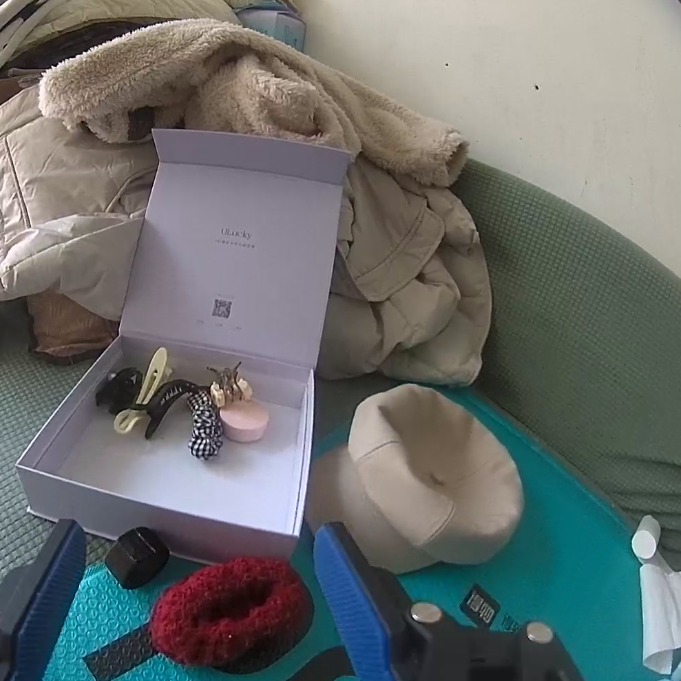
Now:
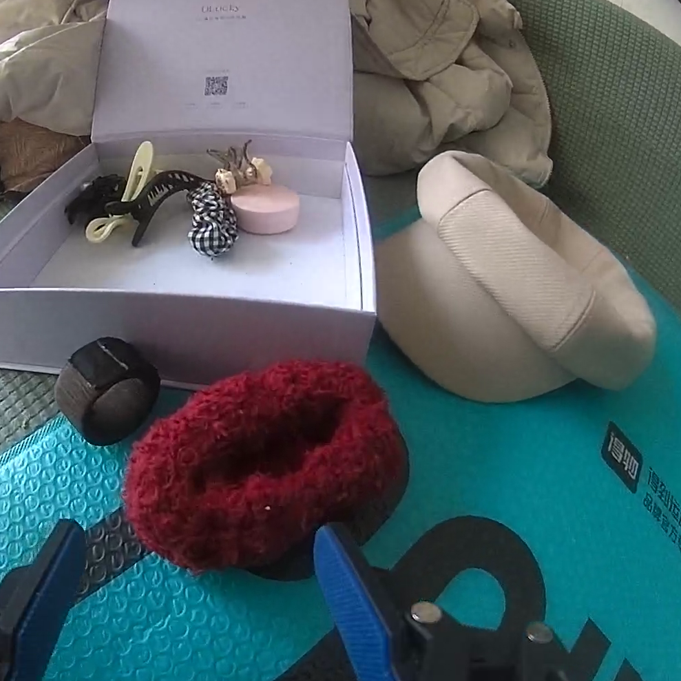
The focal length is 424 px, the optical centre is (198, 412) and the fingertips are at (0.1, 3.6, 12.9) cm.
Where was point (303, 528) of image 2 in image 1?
[246, 647]
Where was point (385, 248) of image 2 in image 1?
[322, 466]
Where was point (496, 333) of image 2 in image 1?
[385, 535]
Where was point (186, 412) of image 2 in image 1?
[190, 584]
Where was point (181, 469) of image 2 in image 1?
[187, 614]
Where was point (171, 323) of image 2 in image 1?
[175, 522]
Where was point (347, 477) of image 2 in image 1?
[270, 623]
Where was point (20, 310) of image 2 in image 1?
[80, 497]
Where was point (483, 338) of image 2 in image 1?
[377, 537]
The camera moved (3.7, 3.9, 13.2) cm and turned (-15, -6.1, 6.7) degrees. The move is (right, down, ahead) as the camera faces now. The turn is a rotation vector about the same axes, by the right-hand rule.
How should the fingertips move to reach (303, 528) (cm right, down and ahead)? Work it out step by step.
In image 1: (246, 647)
Lens distortion: too large to triangulate
Depth ≈ 12.9 cm
Right of the camera ≈ 3.4 cm
Down from the camera ≈ 3.7 cm
From the fingertips = (right, down, depth) - fingertips = (3.4, 3.7, 12.9) - (0.1, 3.6, 12.9) = (3.3, 0.1, 0.0) cm
Between the fingers? maybe
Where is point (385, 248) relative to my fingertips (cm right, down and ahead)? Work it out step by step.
In image 1: (322, 466)
Lens distortion: too large to triangulate
Depth ≈ 23.5 cm
Right of the camera ≈ 11.8 cm
Down from the camera ≈ -10.4 cm
From the fingertips = (right, down, depth) - fingertips = (11.8, -10.4, 23.5) - (0.1, 3.6, 12.9) = (11.7, -14.0, 10.6) cm
Between the fingers? no
